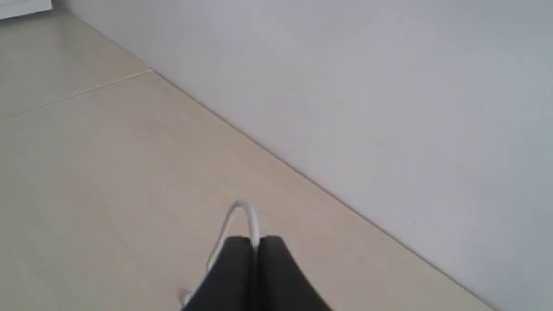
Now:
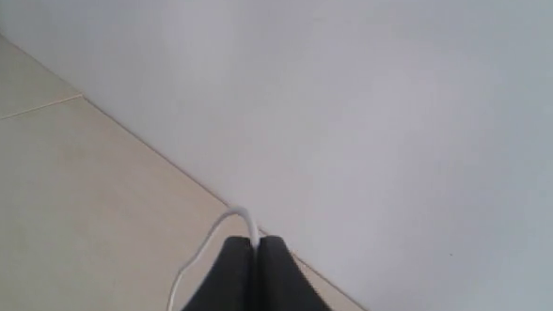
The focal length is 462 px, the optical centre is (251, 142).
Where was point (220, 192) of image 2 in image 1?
[297, 163]
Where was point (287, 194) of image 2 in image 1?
[374, 162]
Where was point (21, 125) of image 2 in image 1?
[94, 99]
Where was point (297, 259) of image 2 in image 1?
[386, 235]
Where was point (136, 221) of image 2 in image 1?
[210, 192]
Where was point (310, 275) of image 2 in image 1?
[402, 252]
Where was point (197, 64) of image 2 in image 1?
[271, 22]
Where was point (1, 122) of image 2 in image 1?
[76, 97]
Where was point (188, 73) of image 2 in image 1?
[261, 34]
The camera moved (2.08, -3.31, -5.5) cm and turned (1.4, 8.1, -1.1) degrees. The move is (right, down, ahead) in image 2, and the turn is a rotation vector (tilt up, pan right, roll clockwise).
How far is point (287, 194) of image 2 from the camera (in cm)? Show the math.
In image 1: (374, 162)
Lens distortion: small
Without the rotation = (374, 162) rotated by (-1.4, -8.1, 1.1) degrees = (306, 174)
Disparity in y = 174 - 194 = -20 px
Pixels from centre = 174 - 142 = 32 px
Depth = (focal length · move down - pixels from centre · move ahead) / disparity = (462 · (-3.31) - 32 · (-5.5)) / (-20) = (-1529.22 - (-176)) / (-20) = -1353.22 / (-20) = 67.7 cm
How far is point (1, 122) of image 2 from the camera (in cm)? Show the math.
In image 1: (76, 97)
Lens distortion: small
Without the rotation = (76, 97) rotated by (-1.4, -8.1, 1.1) degrees = (-2, 102)
Disparity in y = 102 - 122 = -20 px
Pixels from centre = 102 - 142 = -40 px
Depth = (focal length · move down - pixels from centre · move ahead) / disparity = (462 · (-3.31) - (-40) · (-5.5)) / (-20) = (-1529.22 - 220) / (-20) = -1749.22 / (-20) = 87.5 cm
